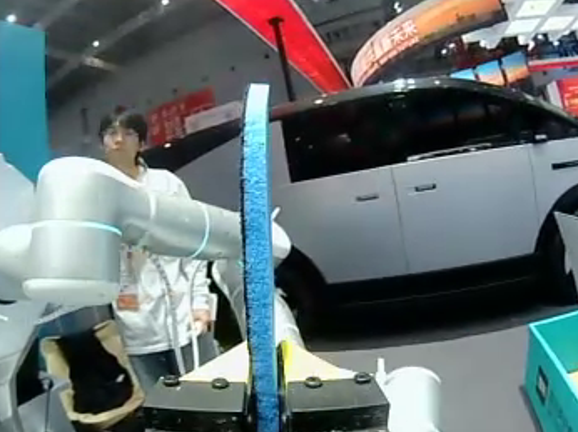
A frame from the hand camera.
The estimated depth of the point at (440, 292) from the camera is 7.9 ft.
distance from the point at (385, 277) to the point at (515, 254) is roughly 3.4 ft
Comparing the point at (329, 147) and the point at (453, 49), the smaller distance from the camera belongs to the point at (329, 147).
